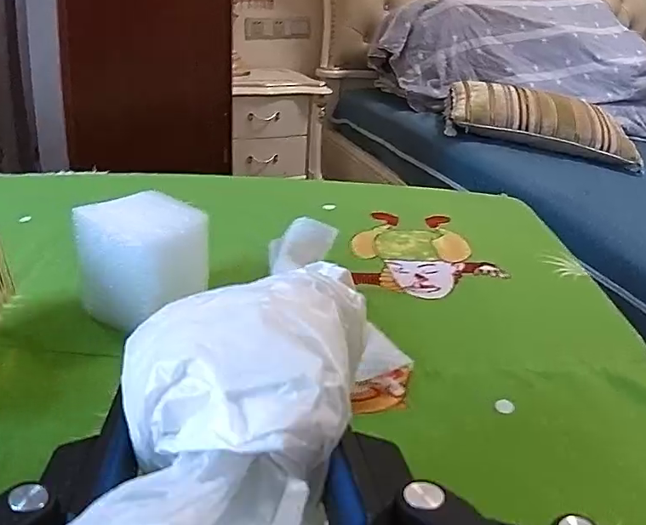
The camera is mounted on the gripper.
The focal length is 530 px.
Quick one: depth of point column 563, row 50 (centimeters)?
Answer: about 163.5cm
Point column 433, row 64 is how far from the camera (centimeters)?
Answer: about 159.2cm
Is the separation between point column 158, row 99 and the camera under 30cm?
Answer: no
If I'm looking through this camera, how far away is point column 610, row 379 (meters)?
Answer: about 0.275m
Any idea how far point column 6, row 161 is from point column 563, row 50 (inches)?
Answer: about 80.1in
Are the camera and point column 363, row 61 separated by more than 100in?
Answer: no
